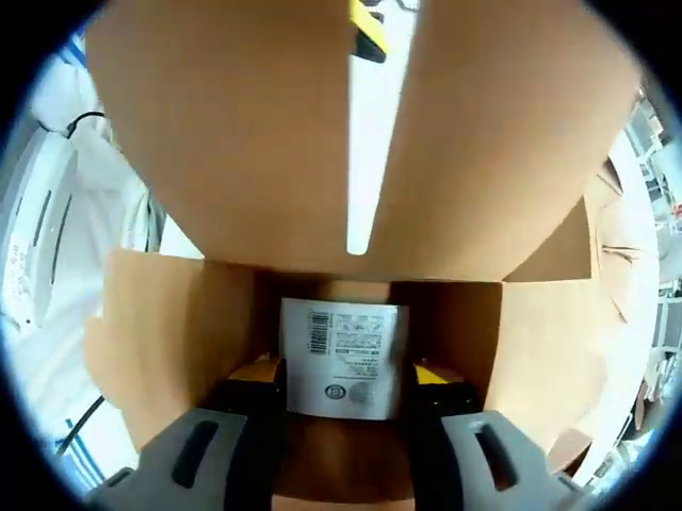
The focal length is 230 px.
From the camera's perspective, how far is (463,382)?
75 millimetres

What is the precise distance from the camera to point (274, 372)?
3.45 inches

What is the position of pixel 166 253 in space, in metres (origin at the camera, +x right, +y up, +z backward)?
(-0.150, 0.003, -0.145)

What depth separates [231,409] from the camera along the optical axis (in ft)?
0.191

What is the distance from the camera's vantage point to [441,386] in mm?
75

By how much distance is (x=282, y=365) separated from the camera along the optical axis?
102 mm

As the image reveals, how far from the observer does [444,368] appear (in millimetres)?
88

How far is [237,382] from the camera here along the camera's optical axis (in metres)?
0.075

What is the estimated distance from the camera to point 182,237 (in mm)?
147

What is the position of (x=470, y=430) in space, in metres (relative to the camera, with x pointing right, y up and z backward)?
(0.039, -0.055, -0.046)

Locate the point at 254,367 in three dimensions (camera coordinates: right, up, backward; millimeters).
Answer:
(-43, -52, -90)

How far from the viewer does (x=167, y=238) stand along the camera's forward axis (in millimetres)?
147
